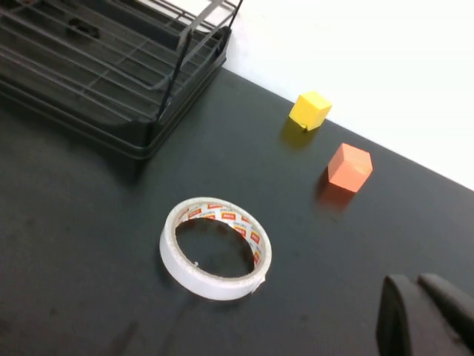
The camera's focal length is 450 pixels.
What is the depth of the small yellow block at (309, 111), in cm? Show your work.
Actual span ≈ 4.7 cm
Opposite edges: (301, 125), (320, 95)
Apparent span = √((320 − 301)² + (125 − 95)²) = 36 px
Depth = focal length × actual span / apparent span = 450 × 4.7 / 36 = 58.8 cm
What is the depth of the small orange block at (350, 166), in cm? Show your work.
Actual span ≈ 5.0 cm
Opposite edges: (342, 187), (358, 148)
Apparent span = √((358 − 342)² + (187 − 148)²) = 42 px
Depth = focal length × actual span / apparent span = 450 × 5.0 / 42 = 53.6 cm
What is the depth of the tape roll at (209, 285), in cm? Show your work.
Actual span ≈ 9.2 cm
Opposite edges: (163, 230), (268, 268)
Apparent span = √((268 − 163)² + (268 − 230)²) = 112 px
Depth = focal length × actual span / apparent span = 450 × 9.2 / 112 = 37.0 cm
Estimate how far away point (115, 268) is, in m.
0.336
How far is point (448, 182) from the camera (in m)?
0.654
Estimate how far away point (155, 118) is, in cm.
43.3
